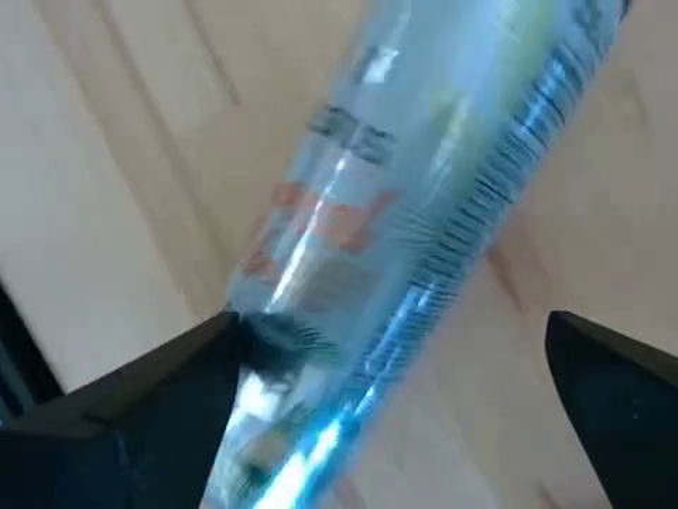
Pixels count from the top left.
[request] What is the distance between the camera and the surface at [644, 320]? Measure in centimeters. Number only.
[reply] 14.3
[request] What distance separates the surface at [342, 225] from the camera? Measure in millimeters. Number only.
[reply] 90
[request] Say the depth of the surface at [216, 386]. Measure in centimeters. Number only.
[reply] 7.4
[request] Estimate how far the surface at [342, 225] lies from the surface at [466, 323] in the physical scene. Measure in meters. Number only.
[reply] 0.082
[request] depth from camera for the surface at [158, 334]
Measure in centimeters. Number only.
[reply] 17.6
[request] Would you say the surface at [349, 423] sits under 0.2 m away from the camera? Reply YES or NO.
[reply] YES
